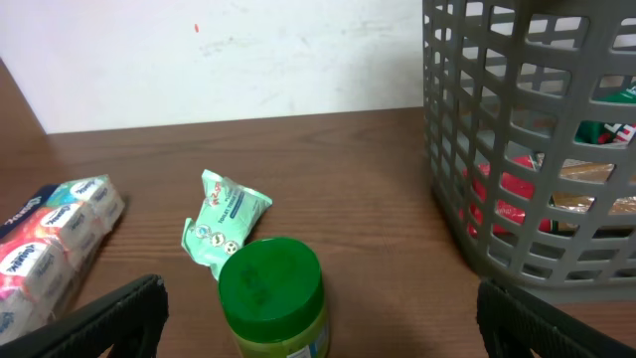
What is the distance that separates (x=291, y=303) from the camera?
0.189 m

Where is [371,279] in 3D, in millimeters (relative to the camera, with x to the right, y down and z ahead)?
(47, 92, 296)

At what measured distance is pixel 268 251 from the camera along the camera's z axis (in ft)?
0.729

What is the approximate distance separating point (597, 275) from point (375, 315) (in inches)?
6.51

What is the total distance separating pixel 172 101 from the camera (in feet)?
1.987

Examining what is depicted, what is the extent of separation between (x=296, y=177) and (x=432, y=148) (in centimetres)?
18.7

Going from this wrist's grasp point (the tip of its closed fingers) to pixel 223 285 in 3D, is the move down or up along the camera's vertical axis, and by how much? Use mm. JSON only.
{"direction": "down", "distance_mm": 32}

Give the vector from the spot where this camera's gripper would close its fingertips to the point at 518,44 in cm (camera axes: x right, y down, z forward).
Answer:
(10.0, -10.1, 6.5)

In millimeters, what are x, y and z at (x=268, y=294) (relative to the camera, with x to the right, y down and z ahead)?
(-31, 69, 194)

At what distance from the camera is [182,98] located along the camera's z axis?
602 millimetres

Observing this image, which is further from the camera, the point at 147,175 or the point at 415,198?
the point at 147,175

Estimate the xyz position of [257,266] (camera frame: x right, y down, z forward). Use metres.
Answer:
(-0.041, 0.057, 0.212)

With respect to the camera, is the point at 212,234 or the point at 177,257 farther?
the point at 177,257

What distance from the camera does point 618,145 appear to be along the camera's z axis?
165 mm

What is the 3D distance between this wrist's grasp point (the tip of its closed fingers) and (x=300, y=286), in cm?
10.8

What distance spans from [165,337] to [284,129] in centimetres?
38.5

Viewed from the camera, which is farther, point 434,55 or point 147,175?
point 147,175

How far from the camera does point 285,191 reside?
420 millimetres

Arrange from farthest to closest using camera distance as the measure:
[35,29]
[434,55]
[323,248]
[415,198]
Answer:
[35,29] > [415,198] > [323,248] > [434,55]

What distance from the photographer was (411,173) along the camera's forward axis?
43.2 centimetres

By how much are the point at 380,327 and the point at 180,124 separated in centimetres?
53.6

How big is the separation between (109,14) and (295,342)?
0.593 metres

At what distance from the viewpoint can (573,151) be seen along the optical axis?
16.7cm

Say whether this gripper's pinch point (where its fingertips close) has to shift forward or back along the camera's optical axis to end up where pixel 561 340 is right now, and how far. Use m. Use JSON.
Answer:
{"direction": "back", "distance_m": 0.035}

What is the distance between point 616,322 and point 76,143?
0.781 meters

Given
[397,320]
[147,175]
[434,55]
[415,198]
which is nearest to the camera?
[397,320]

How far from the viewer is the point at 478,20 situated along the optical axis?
214 millimetres
